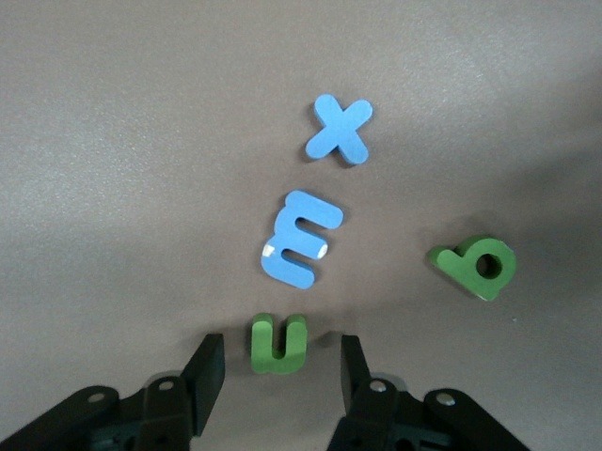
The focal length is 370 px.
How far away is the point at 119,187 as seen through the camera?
0.145 meters

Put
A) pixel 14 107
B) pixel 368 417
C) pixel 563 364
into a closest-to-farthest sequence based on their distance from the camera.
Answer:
pixel 368 417 → pixel 14 107 → pixel 563 364

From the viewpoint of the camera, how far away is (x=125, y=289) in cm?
15.2

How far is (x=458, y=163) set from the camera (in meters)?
0.150

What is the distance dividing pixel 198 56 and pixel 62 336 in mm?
129

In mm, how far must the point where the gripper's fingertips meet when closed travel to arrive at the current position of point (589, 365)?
143

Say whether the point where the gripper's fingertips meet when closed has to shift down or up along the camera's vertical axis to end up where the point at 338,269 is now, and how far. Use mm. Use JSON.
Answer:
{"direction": "up", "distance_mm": 45}

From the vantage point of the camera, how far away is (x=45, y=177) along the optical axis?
0.143m

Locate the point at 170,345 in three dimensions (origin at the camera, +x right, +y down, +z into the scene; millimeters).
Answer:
(-58, 50, 157)

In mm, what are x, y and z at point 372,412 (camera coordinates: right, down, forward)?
(19, 51, 101)

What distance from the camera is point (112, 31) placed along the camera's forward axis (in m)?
0.136

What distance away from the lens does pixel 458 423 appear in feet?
0.317

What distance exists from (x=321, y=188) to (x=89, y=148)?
0.304 ft

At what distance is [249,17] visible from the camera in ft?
0.452

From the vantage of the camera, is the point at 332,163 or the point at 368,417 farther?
the point at 332,163

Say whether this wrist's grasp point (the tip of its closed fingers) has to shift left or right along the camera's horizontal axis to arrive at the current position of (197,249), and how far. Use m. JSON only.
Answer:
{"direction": "left", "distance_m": 0.034}

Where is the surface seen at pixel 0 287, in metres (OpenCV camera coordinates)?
(-0.125, 0.024, 0.149)

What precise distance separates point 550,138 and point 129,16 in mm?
174

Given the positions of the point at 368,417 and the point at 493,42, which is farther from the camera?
the point at 493,42

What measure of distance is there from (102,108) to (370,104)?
4.05 inches

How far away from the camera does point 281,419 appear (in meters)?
0.165

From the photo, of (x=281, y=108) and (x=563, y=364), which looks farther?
(x=563, y=364)

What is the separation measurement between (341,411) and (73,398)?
109mm

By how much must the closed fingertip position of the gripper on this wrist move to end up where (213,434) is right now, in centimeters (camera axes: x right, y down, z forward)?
(-3.1, 3.1, 0.1)

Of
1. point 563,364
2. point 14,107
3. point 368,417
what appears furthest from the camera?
point 563,364

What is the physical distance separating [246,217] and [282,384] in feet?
0.252

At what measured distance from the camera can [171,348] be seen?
0.157m
